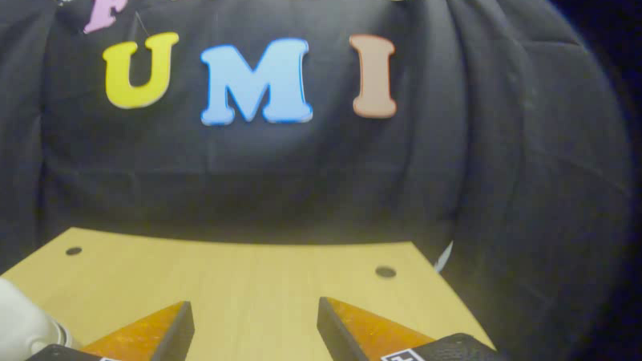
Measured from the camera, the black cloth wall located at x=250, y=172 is 81.3 centimetres away.
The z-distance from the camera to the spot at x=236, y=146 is 80.3 centimetres.
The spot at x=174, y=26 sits 75.4 centimetres from the camera.
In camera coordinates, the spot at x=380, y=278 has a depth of 54.6 centimetres.
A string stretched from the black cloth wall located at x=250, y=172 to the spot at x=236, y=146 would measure 10.7 centimetres.
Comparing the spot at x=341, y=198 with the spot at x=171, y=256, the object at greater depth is the spot at x=341, y=198.
